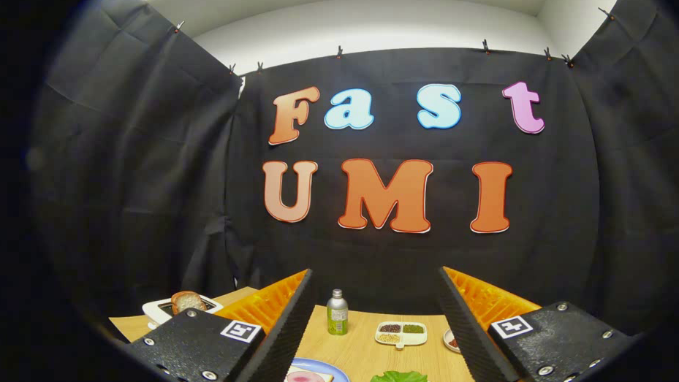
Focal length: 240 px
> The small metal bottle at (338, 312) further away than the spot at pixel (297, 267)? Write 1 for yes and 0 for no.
0
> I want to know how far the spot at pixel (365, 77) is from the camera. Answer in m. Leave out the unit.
1.068
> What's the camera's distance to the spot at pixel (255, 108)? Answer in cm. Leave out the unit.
133.0
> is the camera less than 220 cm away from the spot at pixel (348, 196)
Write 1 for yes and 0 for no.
1
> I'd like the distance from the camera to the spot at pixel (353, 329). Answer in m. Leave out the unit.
0.714
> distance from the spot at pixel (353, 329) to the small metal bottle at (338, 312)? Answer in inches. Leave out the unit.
5.9
